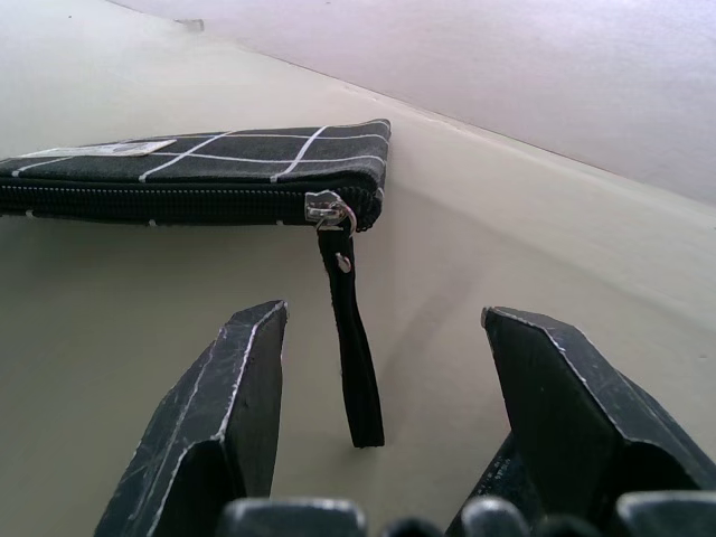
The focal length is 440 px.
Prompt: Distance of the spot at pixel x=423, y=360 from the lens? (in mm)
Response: About 127 mm.

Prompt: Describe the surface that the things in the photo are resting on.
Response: It is a plain, smooth, pale off-white surface.

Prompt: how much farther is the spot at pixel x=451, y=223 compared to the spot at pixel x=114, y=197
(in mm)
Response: by 45 mm

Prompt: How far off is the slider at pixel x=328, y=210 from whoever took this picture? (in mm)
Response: Its depth is about 105 mm.

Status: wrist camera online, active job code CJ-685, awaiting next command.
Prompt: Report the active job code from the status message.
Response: CJ-685

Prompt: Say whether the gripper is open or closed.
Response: The gripper is open.

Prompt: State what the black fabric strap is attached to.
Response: The pouch's metal zipper slider

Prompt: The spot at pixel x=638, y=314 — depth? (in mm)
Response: 137 mm.

